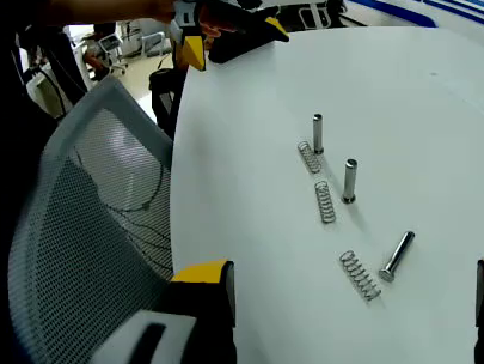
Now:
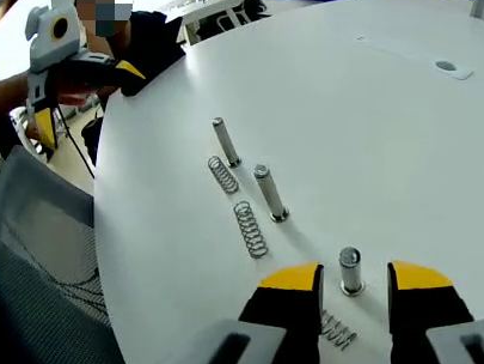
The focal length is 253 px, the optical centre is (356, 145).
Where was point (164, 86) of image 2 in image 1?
[253, 66]
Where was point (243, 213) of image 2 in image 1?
[321, 190]
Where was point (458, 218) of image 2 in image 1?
[473, 236]
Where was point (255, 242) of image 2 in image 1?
[327, 212]
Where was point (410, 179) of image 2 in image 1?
[447, 199]
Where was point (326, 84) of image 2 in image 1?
[400, 109]
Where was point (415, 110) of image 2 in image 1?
[464, 150]
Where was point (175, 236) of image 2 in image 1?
[258, 192]
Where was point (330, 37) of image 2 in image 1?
[408, 65]
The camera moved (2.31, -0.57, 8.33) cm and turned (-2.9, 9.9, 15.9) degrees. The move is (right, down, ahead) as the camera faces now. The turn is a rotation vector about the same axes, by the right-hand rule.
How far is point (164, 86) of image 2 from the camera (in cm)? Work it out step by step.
In image 1: (253, 66)
Lens distortion: too large to triangulate
Depth by eye ~ 42.3 cm
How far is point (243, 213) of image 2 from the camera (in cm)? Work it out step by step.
In image 1: (321, 190)
Lens distortion: too large to triangulate
Depth by eye ~ 20.0 cm
